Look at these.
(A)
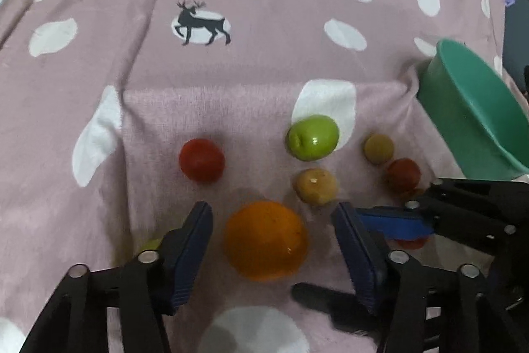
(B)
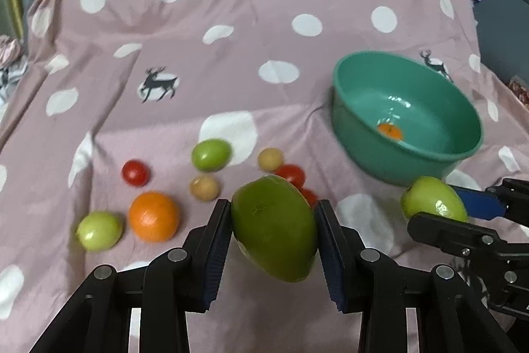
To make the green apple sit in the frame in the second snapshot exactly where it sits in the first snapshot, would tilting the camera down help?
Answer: yes
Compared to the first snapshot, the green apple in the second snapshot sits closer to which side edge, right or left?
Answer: left
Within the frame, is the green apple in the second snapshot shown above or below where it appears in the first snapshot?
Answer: below
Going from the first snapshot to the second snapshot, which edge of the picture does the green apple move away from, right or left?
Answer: right
